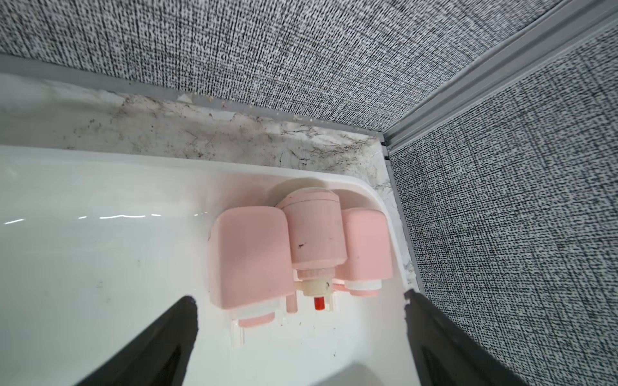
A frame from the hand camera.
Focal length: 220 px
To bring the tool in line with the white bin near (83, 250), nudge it left.
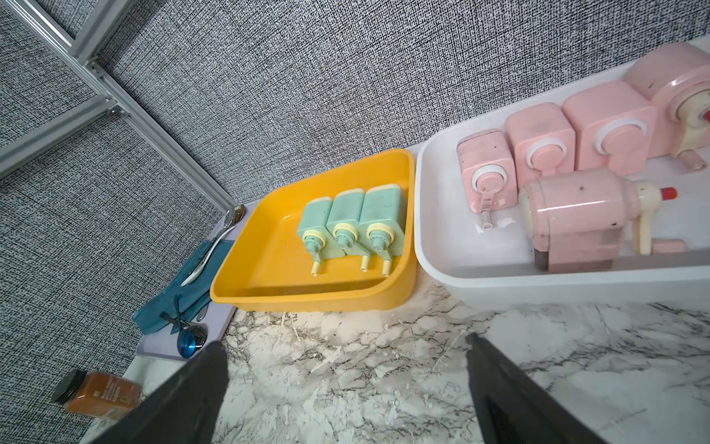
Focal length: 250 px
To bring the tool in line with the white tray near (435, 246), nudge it right.
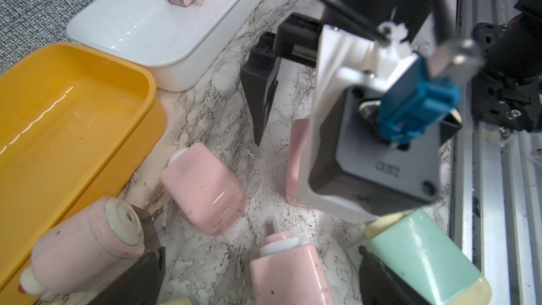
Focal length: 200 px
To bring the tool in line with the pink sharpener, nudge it right.
